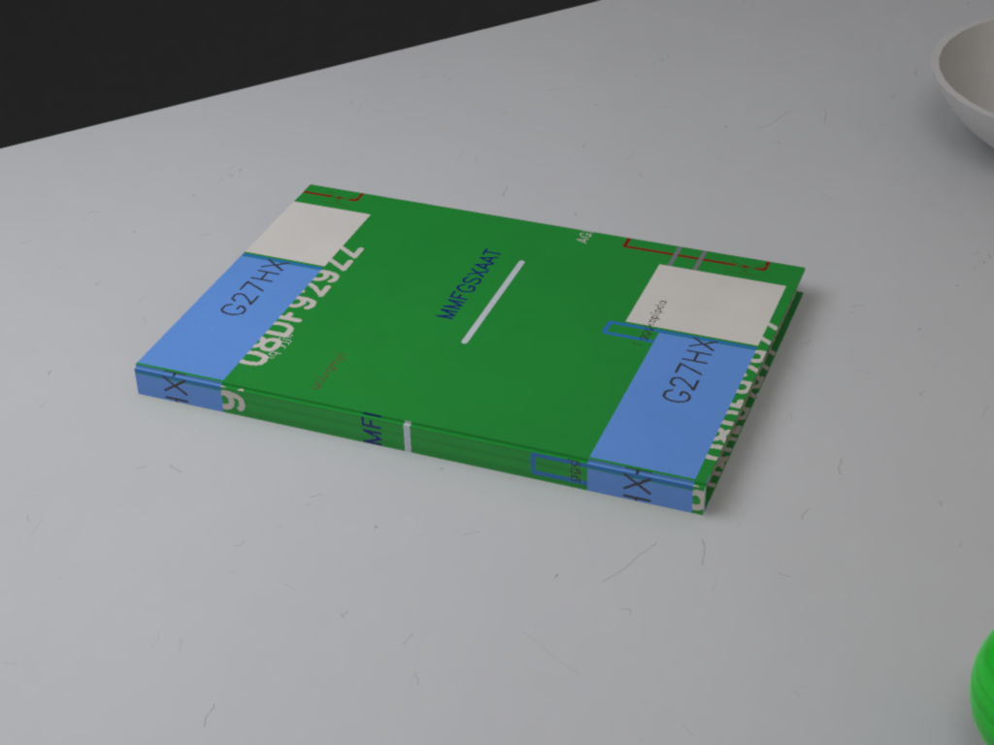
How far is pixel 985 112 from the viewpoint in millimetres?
623

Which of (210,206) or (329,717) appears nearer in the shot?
(329,717)

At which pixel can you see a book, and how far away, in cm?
(487, 343), 54.2 cm

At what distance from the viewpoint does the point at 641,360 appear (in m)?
0.533

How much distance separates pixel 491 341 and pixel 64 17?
2034 mm

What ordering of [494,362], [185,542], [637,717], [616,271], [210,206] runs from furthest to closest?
[210,206] > [616,271] > [494,362] > [185,542] > [637,717]

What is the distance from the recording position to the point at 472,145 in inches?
26.58

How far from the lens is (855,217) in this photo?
0.623 meters

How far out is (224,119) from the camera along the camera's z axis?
0.697 m

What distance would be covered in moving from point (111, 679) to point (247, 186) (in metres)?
0.256

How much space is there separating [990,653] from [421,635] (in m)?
0.140

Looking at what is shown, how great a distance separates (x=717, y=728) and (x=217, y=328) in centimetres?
21.5

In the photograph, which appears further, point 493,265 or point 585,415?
point 493,265

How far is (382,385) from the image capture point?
52.5 cm

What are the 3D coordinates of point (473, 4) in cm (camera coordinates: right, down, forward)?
(-3.3, -50.5, 244.0)

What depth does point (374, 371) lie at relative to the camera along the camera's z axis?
531mm

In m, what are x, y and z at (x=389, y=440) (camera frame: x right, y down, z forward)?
(-0.031, 0.020, 0.515)

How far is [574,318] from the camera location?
0.553m
